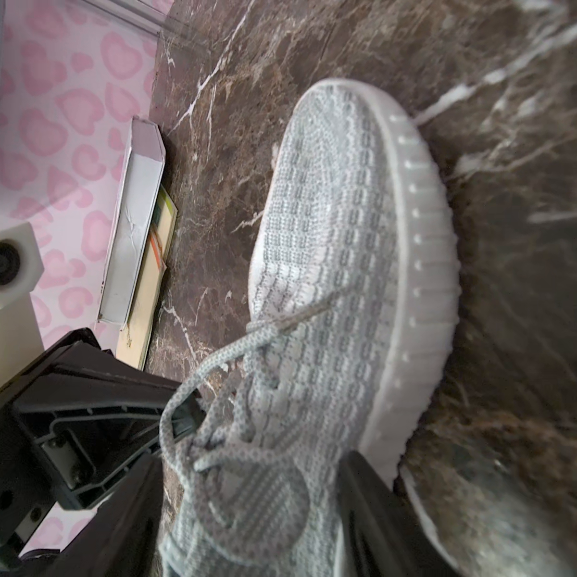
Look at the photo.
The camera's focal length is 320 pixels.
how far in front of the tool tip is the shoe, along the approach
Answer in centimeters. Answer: 2.3 cm.
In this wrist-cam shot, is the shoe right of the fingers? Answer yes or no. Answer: Yes.
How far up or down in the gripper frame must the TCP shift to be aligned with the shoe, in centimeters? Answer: 2.6 cm up.
